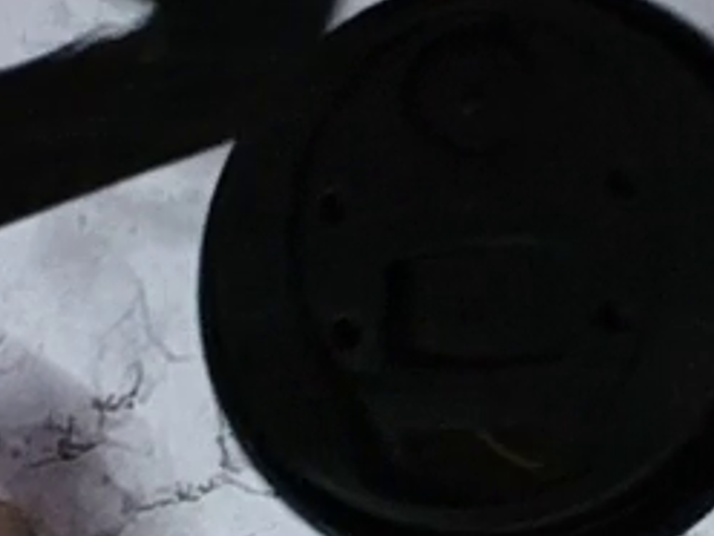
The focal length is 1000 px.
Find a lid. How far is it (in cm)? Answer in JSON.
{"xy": [508, 292], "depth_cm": 12.3}
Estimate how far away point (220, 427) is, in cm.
25.7
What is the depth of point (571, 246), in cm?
12.2
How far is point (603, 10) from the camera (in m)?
0.128
